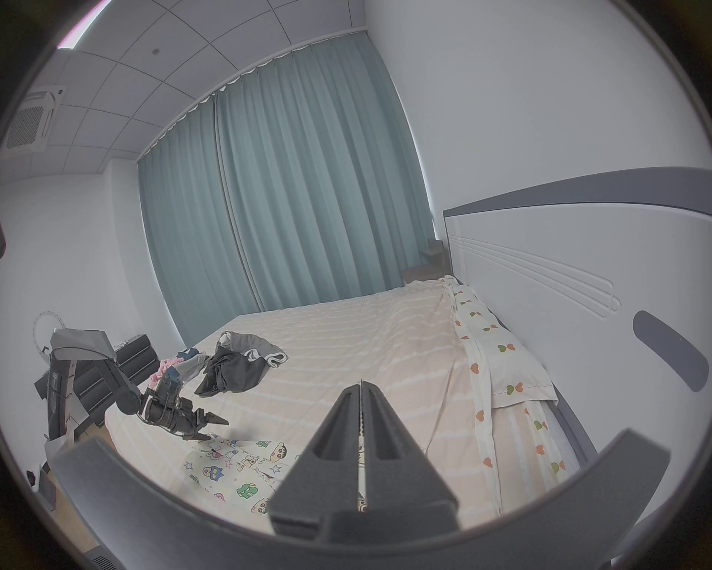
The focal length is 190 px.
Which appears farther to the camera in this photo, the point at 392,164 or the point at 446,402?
the point at 392,164

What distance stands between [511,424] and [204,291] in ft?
8.494

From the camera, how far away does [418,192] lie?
142.7 centimetres

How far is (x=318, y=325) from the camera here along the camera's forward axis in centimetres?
108.8

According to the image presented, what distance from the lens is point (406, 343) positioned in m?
0.539

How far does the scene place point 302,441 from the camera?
0.388 metres

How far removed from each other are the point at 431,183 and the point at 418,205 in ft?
0.829

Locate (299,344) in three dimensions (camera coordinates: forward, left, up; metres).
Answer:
(0.912, 0.281, -0.295)

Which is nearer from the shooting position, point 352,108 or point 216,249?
point 352,108

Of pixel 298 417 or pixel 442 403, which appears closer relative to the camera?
pixel 442 403

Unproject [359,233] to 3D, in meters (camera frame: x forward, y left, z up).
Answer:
(1.556, -0.033, 0.421)

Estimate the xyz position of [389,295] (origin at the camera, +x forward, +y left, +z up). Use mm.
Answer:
(1224, -217, -67)

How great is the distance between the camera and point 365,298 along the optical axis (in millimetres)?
1334

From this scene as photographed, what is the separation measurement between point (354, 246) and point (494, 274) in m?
1.158

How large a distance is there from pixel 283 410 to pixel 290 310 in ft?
3.538

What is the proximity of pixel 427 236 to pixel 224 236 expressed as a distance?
75.41 inches

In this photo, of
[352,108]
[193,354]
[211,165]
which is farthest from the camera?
[211,165]

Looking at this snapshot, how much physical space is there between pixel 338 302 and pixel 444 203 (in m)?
0.986

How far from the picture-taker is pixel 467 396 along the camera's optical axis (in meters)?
0.342

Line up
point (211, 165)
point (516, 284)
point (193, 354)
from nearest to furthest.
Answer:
1. point (516, 284)
2. point (193, 354)
3. point (211, 165)

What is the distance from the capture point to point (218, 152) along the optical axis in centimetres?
139.8

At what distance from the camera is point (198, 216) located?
159.5cm

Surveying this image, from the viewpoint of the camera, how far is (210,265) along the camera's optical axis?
1.740 metres
